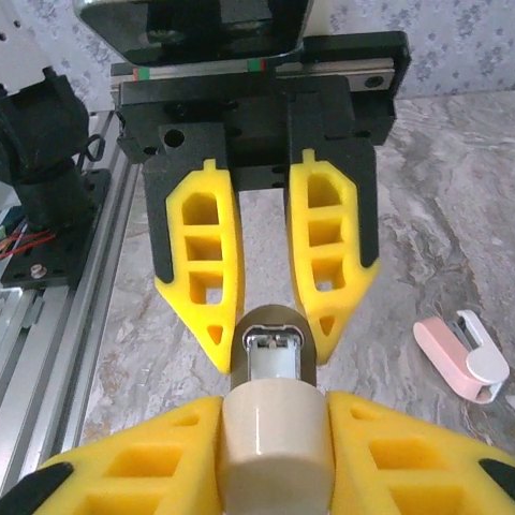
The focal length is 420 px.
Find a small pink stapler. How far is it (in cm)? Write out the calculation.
Pixel: (460, 349)
Endpoints: (439, 371), (489, 338)
Size in the image = sqrt((489 - 439)**2 + (371 - 338)**2) = 60 px
True size ~ 4.0 cm
Depth = focal length * true size / size in the image = 420 * 4.0 / 60 = 28.0 cm
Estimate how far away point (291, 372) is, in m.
0.109
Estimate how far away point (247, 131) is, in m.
0.142
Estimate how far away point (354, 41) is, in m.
0.130
